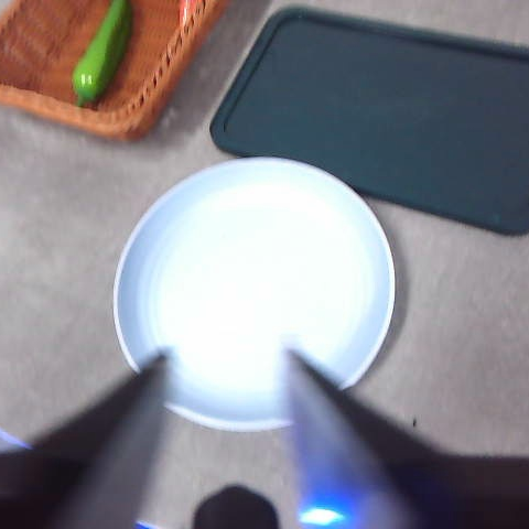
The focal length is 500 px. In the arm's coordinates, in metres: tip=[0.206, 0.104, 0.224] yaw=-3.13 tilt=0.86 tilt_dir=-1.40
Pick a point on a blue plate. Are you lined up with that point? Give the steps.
Blue plate: at (252, 198)
Going straight down, the gripper lands at: (282, 454)
Offset right in the image ~ -0.016 m
Offset up in the image ~ 0.192 m
Image right, in the arm's axes = (cos(yaw), sin(yaw)) = (cos(-3.13), sin(-3.13)) = (-1.000, -0.012)
Image up, in the arm's axes = (-sin(yaw), cos(yaw)) = (0.012, -1.000)
Move = offset right * image right + offset up * image up = -0.016 * (-1.000, -0.012) + 0.192 * (0.012, -1.000) = (0.018, -0.192) m
New position = tip + move = (0.206, 0.104) + (0.018, -0.192) = (0.224, -0.088) m
Length of the move = sqrt(0.018**2 + (-0.192)**2) = 0.193 m
Lined up (within 0.02 m)? 0.193 >= 0.02, so no
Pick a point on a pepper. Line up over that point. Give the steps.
Pepper: at (101, 50)
Going straight down, the gripper lands at: (282, 454)
Offset right in the image ~ -0.142 m
Offset up in the image ~ 0.331 m
Image right, in the arm's axes = (cos(yaw), sin(yaw)) = (cos(-3.13), sin(-3.13)) = (-1.000, -0.012)
Image up, in the arm's axes = (-sin(yaw), cos(yaw)) = (0.012, -1.000)
Move = offset right * image right + offset up * image up = -0.142 * (-1.000, -0.012) + 0.331 * (0.012, -1.000) = (0.146, -0.329) m
New position = tip + move = (0.206, 0.104) + (0.146, -0.329) = (0.352, -0.225) m
Length of the move = sqrt(0.146**2 + (-0.329)**2) = 0.360 m
Lined up to begin with (within 0.02 m)? 0.360 >= 0.02, so no
